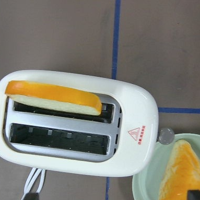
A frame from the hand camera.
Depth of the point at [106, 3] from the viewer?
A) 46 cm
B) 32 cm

A)

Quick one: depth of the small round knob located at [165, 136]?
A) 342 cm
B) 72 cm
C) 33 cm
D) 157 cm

C)

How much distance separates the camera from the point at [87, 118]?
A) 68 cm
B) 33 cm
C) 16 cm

B)

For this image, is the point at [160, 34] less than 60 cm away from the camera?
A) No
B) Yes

B)

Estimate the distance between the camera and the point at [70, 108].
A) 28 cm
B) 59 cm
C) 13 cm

A)

